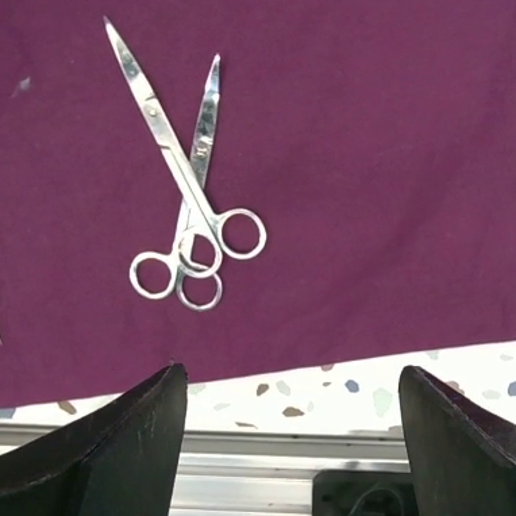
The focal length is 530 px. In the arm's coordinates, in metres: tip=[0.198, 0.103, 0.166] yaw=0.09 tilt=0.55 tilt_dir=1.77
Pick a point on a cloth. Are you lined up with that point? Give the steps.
Cloth: at (381, 127)
Where the gripper would land: (313, 255)
Error right in the image ≈ 0.034 m
Error up in the image ≈ 0.067 m
Image right, in the arm's axes = (cos(yaw), sin(yaw)) = (cos(0.09), sin(0.09)) = (0.996, 0.090)
Image up, in the arm's axes = (-sin(yaw), cos(yaw)) = (-0.090, 0.996)
Move = error right * image right + error up * image up = 0.034 * (0.996, 0.090) + 0.067 * (-0.090, 0.996) = (0.028, 0.070) m
Goal = tip + move = (0.198, 0.103) + (0.028, 0.070) = (0.226, 0.173) m
Length of the move = sqrt(0.028^2 + 0.070^2) = 0.075 m
Lined up (within 0.02 m)? 0.075 >= 0.02, so no
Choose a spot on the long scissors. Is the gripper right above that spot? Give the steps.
Long scissors: at (210, 224)
Where the gripper would land: (313, 255)
Error right in the image ≈ -0.057 m
Error up in the image ≈ 0.017 m
Image right, in the arm's axes = (cos(yaw), sin(yaw)) = (cos(0.09), sin(0.09)) = (0.996, 0.090)
Image up, in the arm's axes = (-sin(yaw), cos(yaw)) = (-0.090, 0.996)
Move = error right * image right + error up * image up = -0.057 * (0.996, 0.090) + 0.017 * (-0.090, 0.996) = (-0.058, 0.012) m
Goal = tip + move = (0.198, 0.103) + (-0.058, 0.012) = (0.140, 0.115) m
Length of the move = sqrt((-0.058)^2 + 0.012^2) = 0.059 m
Lined up (within 0.02 m)? 0.059 >= 0.02, so no
